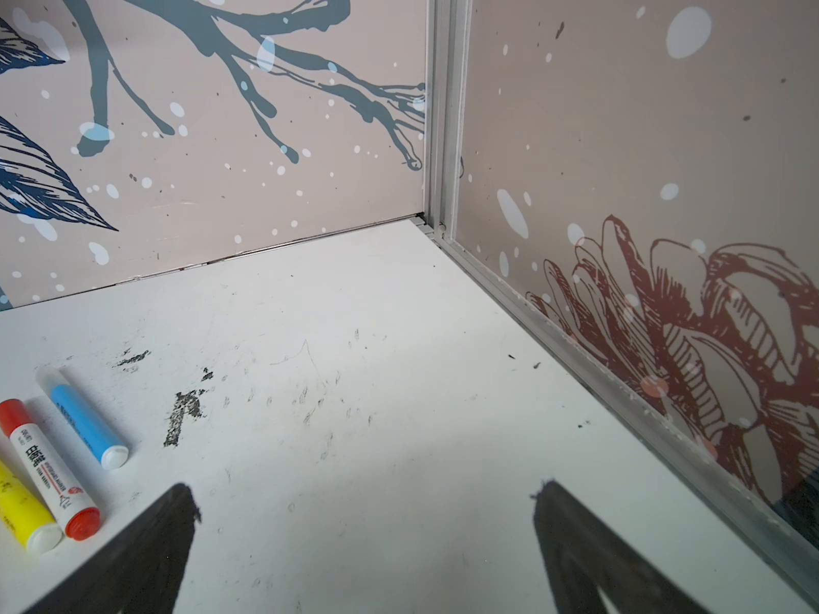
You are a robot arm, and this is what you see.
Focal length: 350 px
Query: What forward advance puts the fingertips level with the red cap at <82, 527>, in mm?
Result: 57 millimetres more.
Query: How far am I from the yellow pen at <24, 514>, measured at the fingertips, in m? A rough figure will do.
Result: That's about 0.22 metres.
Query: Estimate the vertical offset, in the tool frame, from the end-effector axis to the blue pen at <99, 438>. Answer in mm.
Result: The gripper's vertical error to the blue pen at <99, 438>, expressed in its own frame, is 91 millimetres down.
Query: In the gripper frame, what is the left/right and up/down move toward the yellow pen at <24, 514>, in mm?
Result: It's 190 millimetres left and 100 millimetres down in the gripper's frame.
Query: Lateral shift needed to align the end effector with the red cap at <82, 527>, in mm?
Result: 155 millimetres left, approximately.
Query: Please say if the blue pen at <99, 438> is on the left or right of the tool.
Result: My answer: left.
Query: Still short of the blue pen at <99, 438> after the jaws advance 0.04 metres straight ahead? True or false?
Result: True.
